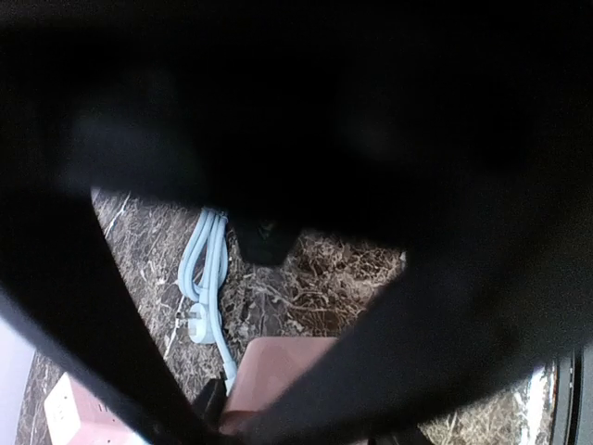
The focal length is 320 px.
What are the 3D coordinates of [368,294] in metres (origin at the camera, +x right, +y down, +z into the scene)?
(0.060, 0.053, 0.230)

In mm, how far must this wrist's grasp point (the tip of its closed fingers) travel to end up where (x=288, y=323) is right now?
158

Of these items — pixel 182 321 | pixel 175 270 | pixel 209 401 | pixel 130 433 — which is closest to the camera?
pixel 209 401

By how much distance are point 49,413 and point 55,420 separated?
0.046 feet

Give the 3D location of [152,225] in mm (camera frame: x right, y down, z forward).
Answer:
(-187, 3, 411)

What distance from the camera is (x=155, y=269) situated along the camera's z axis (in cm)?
36.1

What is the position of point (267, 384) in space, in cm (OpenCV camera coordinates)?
(-0.6, 4.6, 8.4)

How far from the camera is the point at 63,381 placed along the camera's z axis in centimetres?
20.9

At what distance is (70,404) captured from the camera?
0.629ft

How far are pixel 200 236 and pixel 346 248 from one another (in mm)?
135

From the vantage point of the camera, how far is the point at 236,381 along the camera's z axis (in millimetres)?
86

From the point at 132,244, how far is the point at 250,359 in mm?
378

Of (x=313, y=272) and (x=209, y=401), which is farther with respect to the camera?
(x=313, y=272)

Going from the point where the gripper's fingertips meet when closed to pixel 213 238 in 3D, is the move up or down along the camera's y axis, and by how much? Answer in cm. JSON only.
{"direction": "up", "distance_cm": 4.0}

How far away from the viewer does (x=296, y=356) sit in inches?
3.83

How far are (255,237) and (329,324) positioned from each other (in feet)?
0.424

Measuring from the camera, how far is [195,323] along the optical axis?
261 mm

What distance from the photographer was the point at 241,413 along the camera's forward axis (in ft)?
0.241

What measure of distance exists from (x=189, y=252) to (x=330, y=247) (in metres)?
0.128

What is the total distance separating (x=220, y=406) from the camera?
0.079 meters

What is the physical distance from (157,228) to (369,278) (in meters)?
0.292

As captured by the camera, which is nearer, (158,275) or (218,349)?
(218,349)

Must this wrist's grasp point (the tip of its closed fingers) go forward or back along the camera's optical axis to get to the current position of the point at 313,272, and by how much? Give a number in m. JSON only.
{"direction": "forward", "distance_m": 0.170}

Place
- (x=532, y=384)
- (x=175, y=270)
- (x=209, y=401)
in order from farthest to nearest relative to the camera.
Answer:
1. (x=175, y=270)
2. (x=532, y=384)
3. (x=209, y=401)

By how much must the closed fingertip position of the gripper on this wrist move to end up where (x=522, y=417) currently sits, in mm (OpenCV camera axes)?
(143, 67, 42)

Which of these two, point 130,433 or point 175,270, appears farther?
point 175,270

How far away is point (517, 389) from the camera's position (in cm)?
14.6
